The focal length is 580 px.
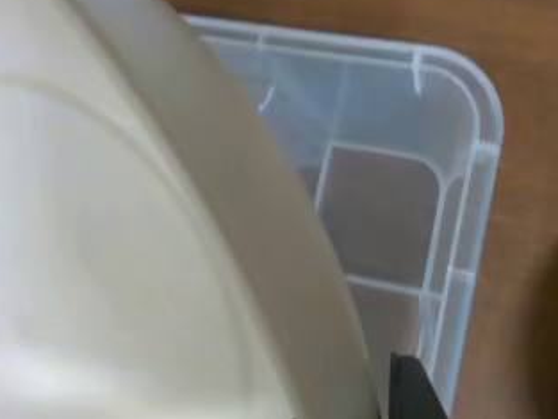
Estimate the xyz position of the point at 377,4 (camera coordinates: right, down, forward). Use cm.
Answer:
(5.9, -12.2, 33.4)

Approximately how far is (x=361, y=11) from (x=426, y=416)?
0.994 ft

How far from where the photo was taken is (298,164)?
333 mm

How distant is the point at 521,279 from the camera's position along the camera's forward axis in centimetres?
29.9

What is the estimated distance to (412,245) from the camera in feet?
1.023

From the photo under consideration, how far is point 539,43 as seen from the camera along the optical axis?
12.04 inches

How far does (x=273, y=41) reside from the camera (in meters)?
0.225

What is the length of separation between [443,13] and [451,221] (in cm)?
12.2

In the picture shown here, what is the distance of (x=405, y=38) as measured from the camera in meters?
0.328

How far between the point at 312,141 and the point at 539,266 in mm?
142

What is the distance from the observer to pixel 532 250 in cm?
29.9

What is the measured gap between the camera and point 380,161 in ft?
1.051

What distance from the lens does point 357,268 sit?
0.320 m

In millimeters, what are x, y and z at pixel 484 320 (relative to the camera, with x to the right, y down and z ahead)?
(111, 60, 303)

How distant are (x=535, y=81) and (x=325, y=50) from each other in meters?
0.154

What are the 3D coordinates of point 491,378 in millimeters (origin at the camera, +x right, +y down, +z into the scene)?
(113, 90, 300)
